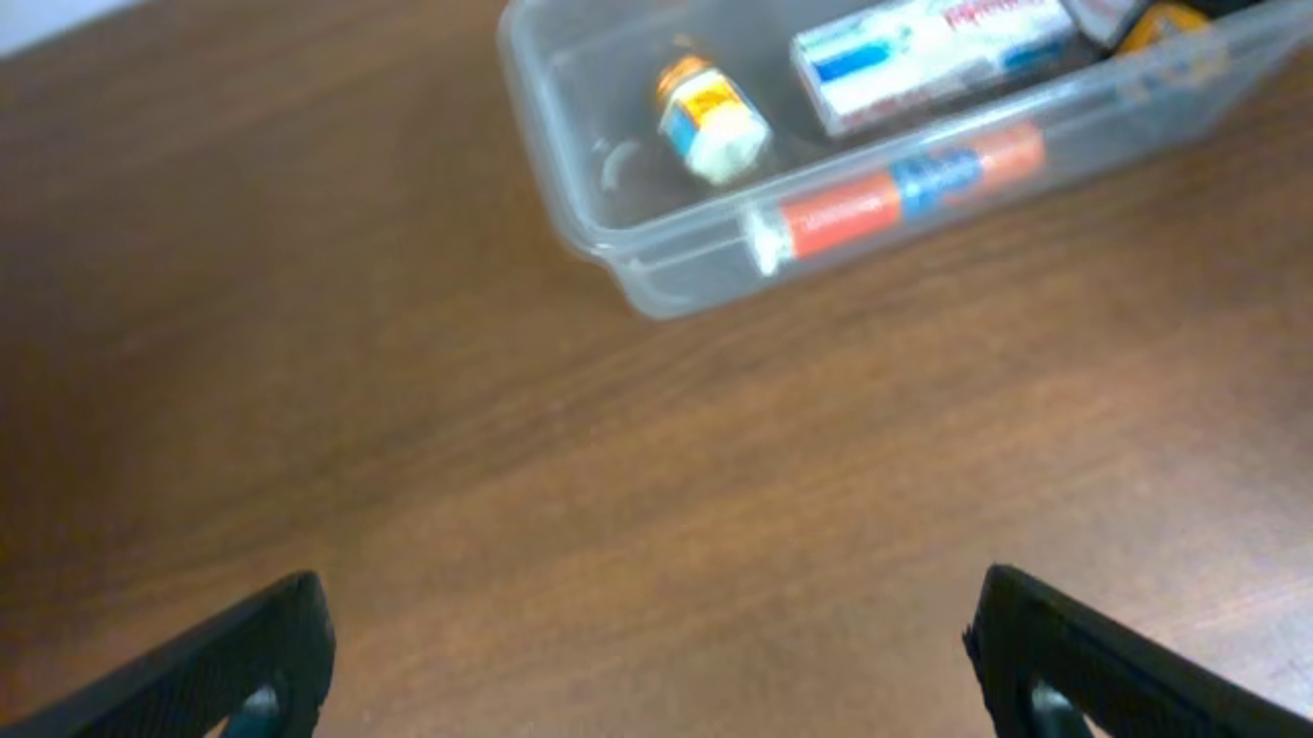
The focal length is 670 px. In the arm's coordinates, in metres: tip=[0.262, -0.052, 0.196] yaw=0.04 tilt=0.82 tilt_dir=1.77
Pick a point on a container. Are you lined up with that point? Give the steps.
Container: pixel (618, 269)
Spot straight below the gripper: (732, 610)
Offset right in the image: about -0.039 m
Offset up in the image: about 0.130 m
Image right, in the arm's axes = (cos(yaw), sin(yaw)) = (cos(0.04), sin(0.04)) = (0.999, 0.040)
Image up, in the arm's axes = (-sin(yaw), cos(yaw)) = (-0.040, 0.999)
Move = offset right * image right + offset up * image up = -0.039 * (0.999, 0.040) + 0.130 * (-0.040, 0.999) = (-0.044, 0.128) m
New position = tip + move = (0.262, -0.052) + (-0.044, 0.128) = (0.218, 0.076) m
Length of the move = sqrt((-0.044)^2 + 0.128^2) = 0.135 m
Lined up (within 0.02 m)? 0.135 >= 0.02, so no
